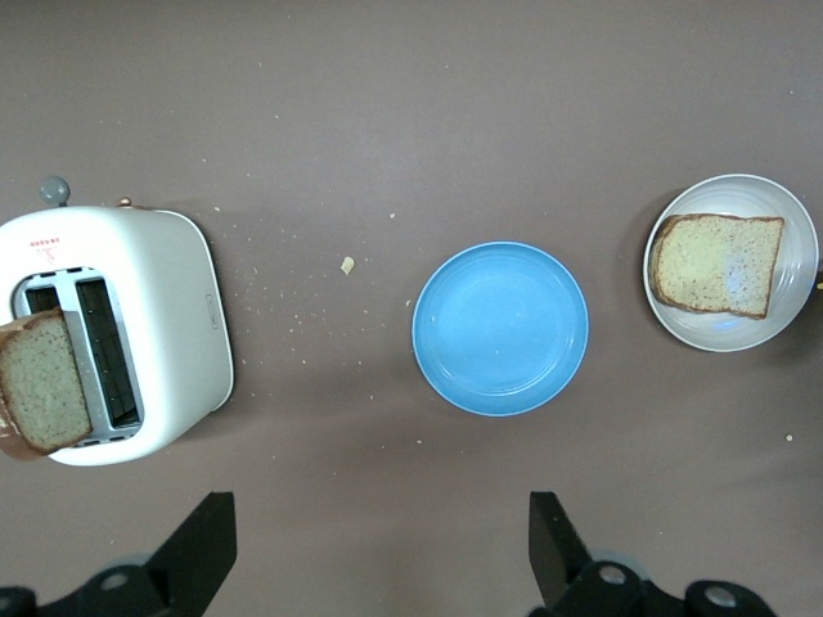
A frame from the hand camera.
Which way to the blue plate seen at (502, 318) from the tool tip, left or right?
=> The blue plate seen at (502, 318)? right.
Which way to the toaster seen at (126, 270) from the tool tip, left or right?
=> The toaster seen at (126, 270)? left.
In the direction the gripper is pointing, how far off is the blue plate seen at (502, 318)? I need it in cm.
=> 41.6 centimeters in the pointing direction.
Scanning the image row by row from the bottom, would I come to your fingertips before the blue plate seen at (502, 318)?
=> Yes.
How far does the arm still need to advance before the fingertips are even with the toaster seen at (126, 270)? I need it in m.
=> 0.251 meters ahead.
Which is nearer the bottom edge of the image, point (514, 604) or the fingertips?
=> Point (514, 604) is nearer the bottom of the image than the fingertips.
